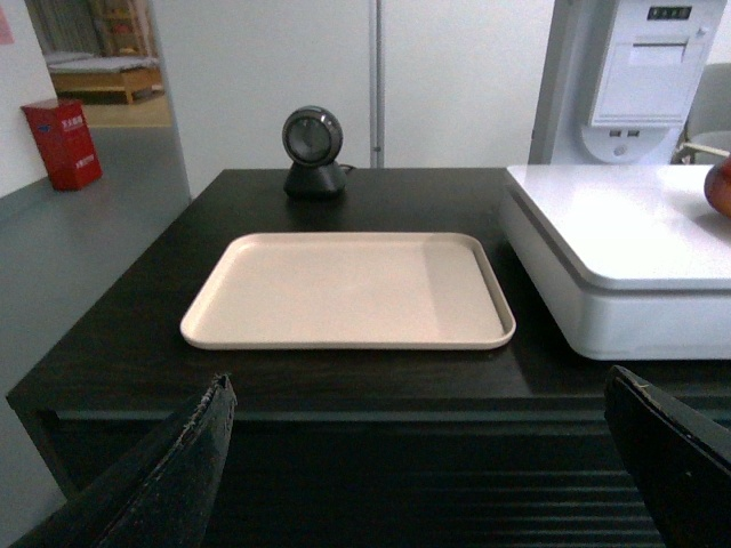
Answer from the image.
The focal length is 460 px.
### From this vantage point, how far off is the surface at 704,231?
0.398m

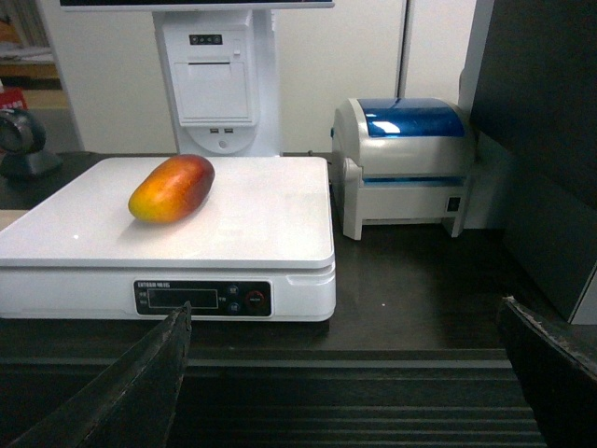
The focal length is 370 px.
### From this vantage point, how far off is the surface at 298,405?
0.407m

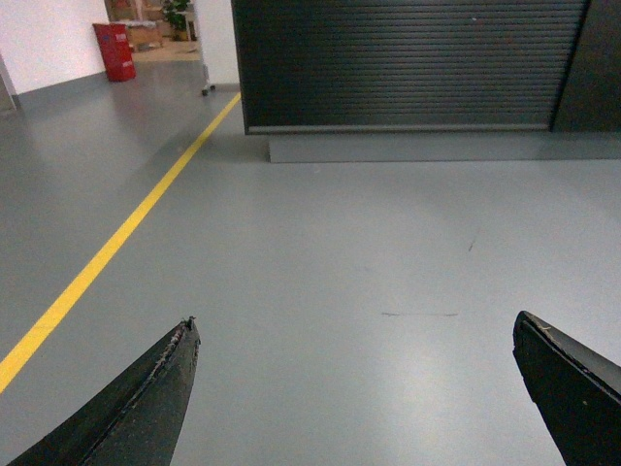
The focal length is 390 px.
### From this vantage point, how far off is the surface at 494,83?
1.598m

